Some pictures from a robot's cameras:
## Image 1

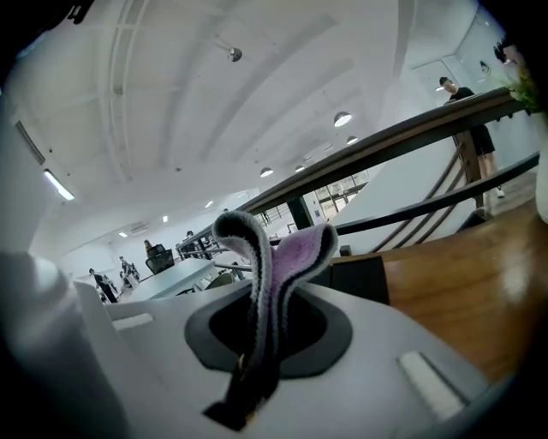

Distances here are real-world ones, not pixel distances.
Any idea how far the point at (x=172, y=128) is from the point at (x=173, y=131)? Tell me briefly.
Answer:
About 0.14 m.
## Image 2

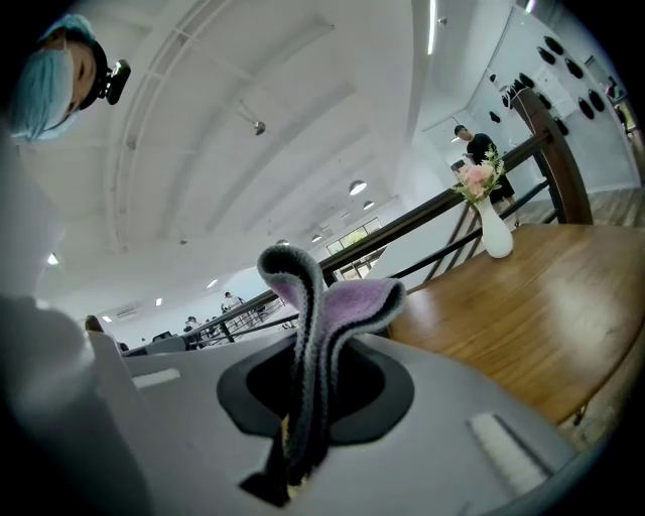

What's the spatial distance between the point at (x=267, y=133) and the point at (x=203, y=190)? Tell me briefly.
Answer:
Roughly 2.16 m.
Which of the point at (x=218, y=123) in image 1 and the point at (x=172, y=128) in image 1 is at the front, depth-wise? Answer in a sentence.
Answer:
The nearer one is the point at (x=172, y=128) in image 1.
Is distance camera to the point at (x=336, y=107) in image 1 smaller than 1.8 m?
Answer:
No
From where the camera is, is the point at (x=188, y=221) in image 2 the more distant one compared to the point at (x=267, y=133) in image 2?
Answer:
Yes
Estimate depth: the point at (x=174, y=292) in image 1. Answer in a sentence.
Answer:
The depth is 0.68 m.
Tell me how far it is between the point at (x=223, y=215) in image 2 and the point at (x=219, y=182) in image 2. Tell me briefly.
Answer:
Straight line: 1.47 m.
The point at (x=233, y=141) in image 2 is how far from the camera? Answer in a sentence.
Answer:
The depth is 2.54 m.
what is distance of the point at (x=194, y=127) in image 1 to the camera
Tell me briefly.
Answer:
Estimated at 3.06 m.
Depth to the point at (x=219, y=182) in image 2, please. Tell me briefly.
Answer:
Roughly 3.34 m.
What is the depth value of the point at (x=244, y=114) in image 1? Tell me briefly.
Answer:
Roughly 3.45 m.
